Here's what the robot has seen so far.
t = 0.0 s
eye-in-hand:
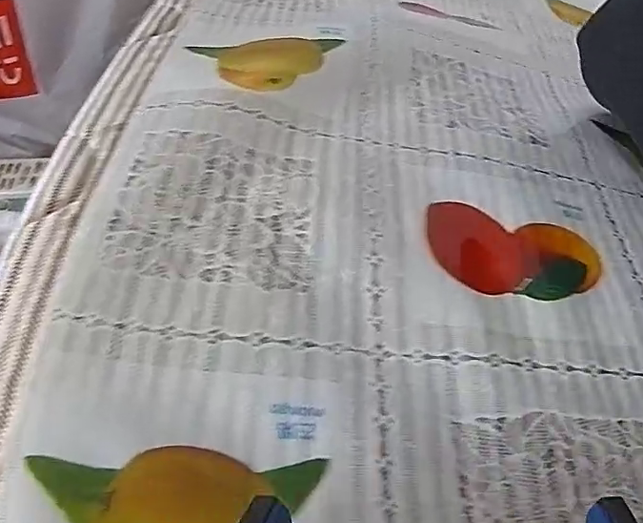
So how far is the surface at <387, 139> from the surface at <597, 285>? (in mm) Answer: Around 119 millimetres
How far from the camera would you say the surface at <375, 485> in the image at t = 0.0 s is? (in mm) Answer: Around 156 millimetres
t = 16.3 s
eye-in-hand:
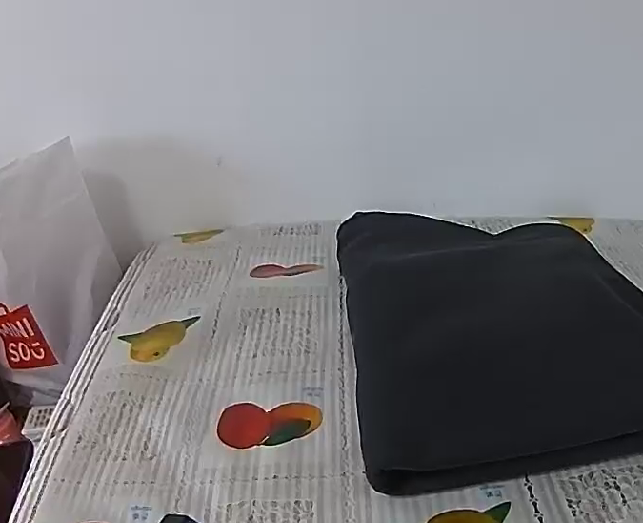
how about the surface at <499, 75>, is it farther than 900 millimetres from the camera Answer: No
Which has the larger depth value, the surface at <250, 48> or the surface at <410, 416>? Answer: The surface at <250, 48>
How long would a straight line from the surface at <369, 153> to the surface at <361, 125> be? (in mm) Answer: Around 36 millimetres
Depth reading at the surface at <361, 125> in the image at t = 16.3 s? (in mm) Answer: Around 715 millimetres
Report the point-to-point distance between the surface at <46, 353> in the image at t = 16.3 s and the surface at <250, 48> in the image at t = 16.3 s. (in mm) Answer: Around 454 millimetres
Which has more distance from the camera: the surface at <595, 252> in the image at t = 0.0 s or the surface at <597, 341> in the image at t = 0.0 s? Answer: The surface at <595, 252> in the image at t = 0.0 s
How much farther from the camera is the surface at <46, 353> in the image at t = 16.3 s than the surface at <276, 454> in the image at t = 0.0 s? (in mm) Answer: 542 millimetres
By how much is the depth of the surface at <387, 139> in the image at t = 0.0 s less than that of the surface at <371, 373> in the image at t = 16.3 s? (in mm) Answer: 158 millimetres
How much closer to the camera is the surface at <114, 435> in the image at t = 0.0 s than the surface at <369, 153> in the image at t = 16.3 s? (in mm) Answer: 571 millimetres
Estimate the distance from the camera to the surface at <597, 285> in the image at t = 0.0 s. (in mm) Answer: Around 227 millimetres
